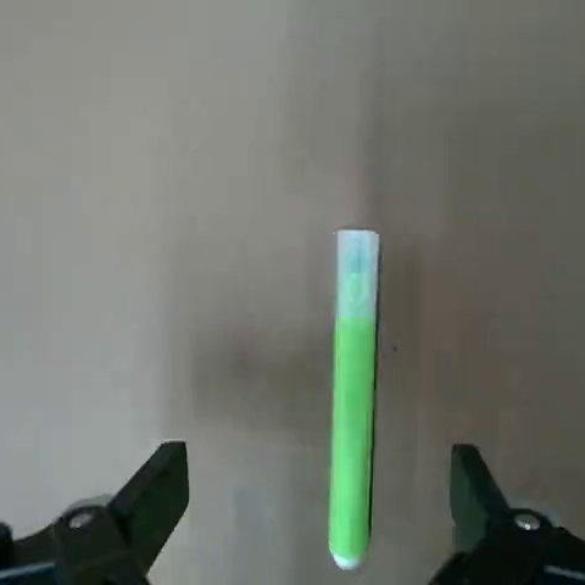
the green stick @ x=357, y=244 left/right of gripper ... right
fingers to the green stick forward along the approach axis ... 1.0 inches
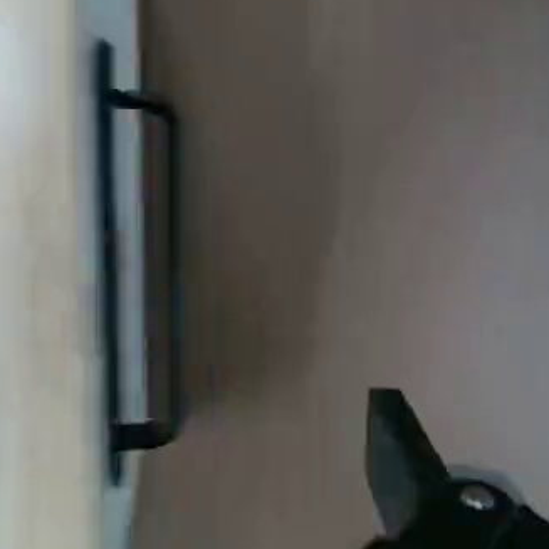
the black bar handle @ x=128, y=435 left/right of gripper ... left
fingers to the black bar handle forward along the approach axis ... 5.1 inches
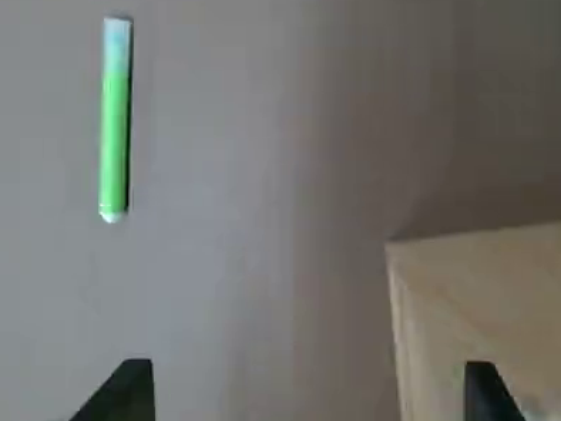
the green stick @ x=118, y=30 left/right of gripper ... left
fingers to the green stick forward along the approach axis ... 8.4 inches
